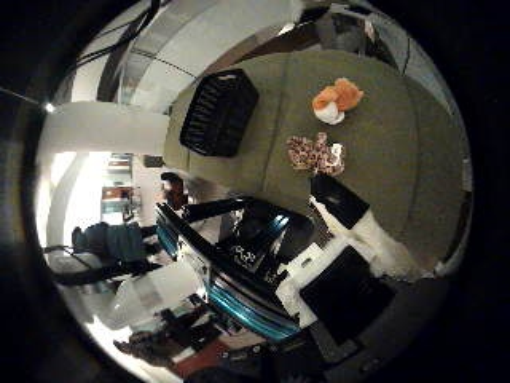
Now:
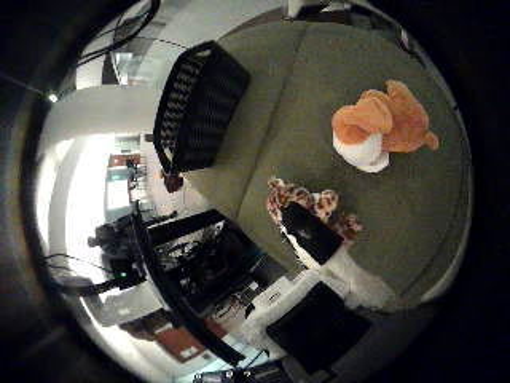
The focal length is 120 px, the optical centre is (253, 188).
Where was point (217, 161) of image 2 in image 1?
[239, 152]
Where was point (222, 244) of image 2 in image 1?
[242, 238]
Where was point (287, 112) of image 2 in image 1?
[286, 110]
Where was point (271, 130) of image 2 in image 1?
[278, 121]
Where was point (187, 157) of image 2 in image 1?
[224, 142]
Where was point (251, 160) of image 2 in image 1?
[268, 142]
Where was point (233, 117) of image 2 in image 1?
[250, 119]
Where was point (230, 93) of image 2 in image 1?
[247, 104]
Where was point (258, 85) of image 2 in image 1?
[265, 99]
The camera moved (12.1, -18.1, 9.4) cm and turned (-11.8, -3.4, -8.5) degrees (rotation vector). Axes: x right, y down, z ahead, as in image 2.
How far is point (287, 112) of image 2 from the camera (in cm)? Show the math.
Same point in image 1: (286, 110)
Lens distortion: too large to triangulate
Depth ≈ 22.6 cm
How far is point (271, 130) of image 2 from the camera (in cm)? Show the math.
Same point in image 1: (278, 121)
Lens distortion: too large to triangulate
Depth ≈ 25.5 cm
